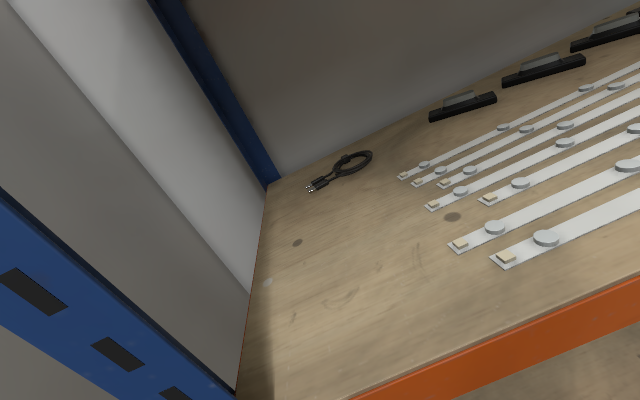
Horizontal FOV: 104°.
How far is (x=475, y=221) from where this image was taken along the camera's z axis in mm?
207

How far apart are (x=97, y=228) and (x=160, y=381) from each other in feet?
1.16

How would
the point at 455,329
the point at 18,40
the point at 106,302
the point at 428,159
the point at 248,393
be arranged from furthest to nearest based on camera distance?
1. the point at 18,40
2. the point at 428,159
3. the point at 248,393
4. the point at 455,329
5. the point at 106,302

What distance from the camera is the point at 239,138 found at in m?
0.50

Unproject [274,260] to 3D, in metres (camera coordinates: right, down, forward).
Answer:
(-0.052, 0.069, 0.287)

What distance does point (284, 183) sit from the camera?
1.650 ft

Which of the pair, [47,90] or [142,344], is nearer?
[142,344]

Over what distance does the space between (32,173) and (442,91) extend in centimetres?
68.5

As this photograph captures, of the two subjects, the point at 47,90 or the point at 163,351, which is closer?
the point at 163,351

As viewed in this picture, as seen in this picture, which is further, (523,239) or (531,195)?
(531,195)

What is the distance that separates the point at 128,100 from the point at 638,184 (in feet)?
2.18

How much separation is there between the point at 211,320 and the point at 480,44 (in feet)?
2.52

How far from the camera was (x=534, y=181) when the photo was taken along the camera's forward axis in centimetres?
21.3

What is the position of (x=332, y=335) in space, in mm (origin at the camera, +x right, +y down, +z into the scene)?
(9, 95, 177)

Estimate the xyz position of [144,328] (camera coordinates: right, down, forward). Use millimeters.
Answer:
(-67, 49, 97)

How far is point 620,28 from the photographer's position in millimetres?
378

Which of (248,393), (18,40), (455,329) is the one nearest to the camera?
(455,329)

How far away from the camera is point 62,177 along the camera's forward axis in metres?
0.34

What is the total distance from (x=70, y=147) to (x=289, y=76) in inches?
14.54

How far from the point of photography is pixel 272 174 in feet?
1.77

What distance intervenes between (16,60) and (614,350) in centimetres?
102.6

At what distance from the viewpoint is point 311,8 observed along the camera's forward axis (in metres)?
0.45

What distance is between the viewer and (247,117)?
50.3cm
